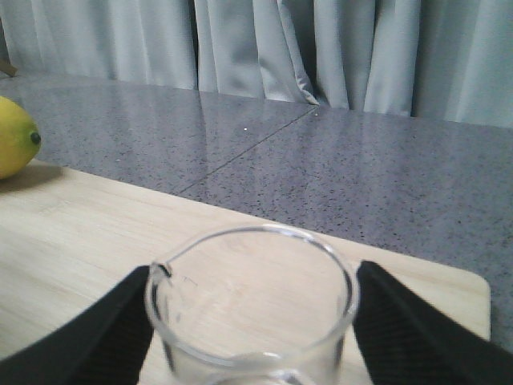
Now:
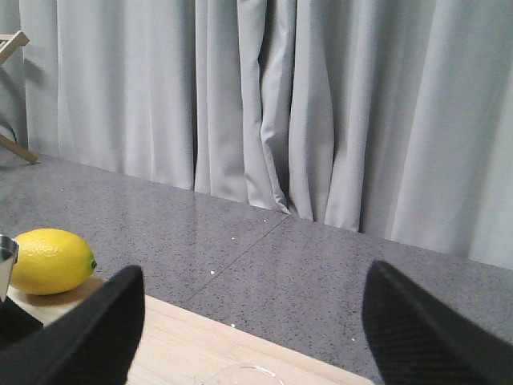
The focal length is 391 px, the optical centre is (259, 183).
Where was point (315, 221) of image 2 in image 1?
[352, 109]
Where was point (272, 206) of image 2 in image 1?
[296, 97]
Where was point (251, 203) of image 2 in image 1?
[268, 97]
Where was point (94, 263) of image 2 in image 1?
[35, 136]
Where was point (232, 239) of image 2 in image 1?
[245, 130]
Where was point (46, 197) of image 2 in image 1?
[19, 102]
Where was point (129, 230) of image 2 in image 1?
[113, 126]
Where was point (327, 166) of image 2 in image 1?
[367, 33]
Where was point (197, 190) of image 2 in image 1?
[202, 89]
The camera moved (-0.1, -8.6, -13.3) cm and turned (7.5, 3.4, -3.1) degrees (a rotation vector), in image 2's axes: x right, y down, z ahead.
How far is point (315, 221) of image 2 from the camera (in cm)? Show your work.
Same point in image 1: (352, 109)
Lens distortion: small
With the camera's turn undone = (352, 109) rotated by (-7.5, -3.4, 3.1) degrees = (329, 166)
Shift in y = 166 − 221 = -55 px
Pixels from centre = 166 − 183 = -17 px
Depth = (focal length × move down − pixels from centre × move ahead) / shift = (391 × (-8.6) − (-17) × (-13.3)) / (-55) = (-3362.6 − 226.1) / (-55) = -3588.7 / (-55) = 65.2 cm
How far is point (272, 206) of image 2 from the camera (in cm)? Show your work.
Same point in image 1: (296, 97)
Lens distortion: small
With the camera's turn undone = (296, 97) rotated by (-7.5, -3.4, 3.1) degrees = (275, 151)
Shift in y = 151 − 206 = -55 px
Pixels from centre = 151 − 183 = -32 px
Depth = (focal length × move down − pixels from centre × move ahead) / shift = (391 × (-8.6) − (-32) × (-13.3)) / (-55) = (-3362.6 − 425.6) / (-55) = -3788.2 / (-55) = 68.9 cm
